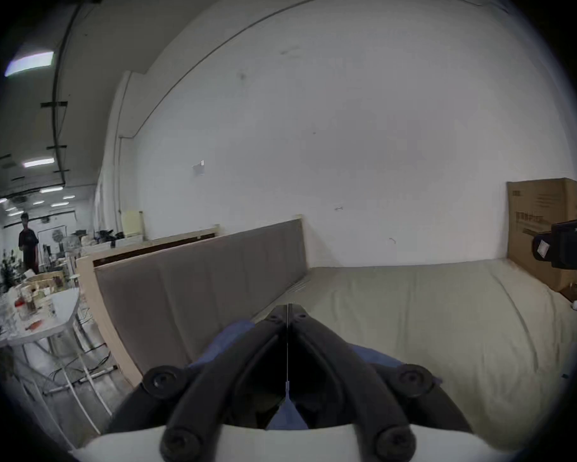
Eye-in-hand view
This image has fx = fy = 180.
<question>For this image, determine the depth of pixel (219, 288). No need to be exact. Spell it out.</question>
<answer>Fifty-five centimetres</answer>
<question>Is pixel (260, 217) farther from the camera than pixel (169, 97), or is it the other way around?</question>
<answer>Pixel (169, 97)</answer>
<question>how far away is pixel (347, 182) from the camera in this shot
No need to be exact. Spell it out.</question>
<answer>One hundred eight centimetres</answer>
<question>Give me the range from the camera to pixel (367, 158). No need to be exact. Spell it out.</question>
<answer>Ninety-nine centimetres</answer>
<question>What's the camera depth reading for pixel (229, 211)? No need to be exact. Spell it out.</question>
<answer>One hundred fifty-five centimetres</answer>
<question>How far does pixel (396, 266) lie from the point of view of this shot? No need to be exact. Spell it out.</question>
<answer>Ninety-nine centimetres</answer>
